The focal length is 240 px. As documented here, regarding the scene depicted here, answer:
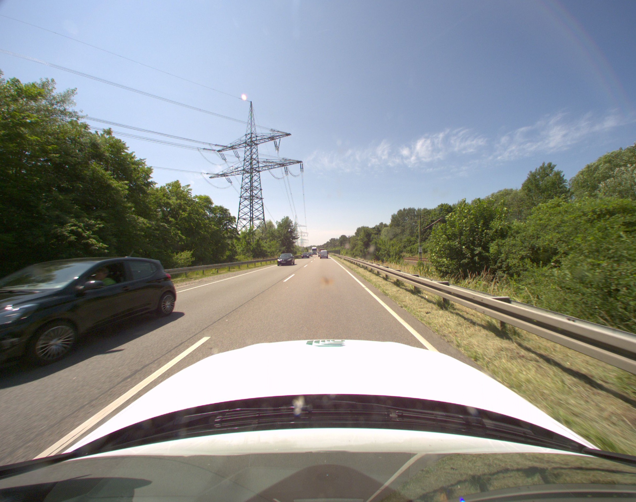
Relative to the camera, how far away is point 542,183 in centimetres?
4373

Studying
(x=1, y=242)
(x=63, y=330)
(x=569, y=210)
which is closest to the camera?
(x=63, y=330)

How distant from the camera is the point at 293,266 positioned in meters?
26.3

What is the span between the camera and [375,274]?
45.3ft

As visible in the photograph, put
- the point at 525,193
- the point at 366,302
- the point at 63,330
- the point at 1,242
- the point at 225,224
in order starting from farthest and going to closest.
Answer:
the point at 525,193, the point at 225,224, the point at 1,242, the point at 366,302, the point at 63,330

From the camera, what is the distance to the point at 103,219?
45.7 feet

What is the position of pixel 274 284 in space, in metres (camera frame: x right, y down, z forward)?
(-2.20, 1.60, 10.96)

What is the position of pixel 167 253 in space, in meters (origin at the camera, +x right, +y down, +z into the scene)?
(-14.89, 0.34, 22.84)

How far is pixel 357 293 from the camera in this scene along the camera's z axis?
27.5 feet

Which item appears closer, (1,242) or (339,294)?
(339,294)

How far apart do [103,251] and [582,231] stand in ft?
62.7

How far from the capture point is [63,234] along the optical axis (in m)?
11.0

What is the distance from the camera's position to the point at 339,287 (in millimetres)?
9894

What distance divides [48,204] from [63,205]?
0.50m

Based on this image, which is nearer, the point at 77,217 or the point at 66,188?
the point at 77,217

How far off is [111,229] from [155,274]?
14507 mm

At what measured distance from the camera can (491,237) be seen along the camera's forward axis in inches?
427

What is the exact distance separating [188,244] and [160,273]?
878 inches

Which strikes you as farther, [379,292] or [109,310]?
[379,292]

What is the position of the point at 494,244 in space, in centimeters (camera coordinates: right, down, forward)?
(732, -20, 1015)

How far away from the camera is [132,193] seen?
18.0m

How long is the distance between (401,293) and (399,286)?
5.11ft

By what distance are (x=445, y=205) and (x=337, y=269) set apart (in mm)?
64156
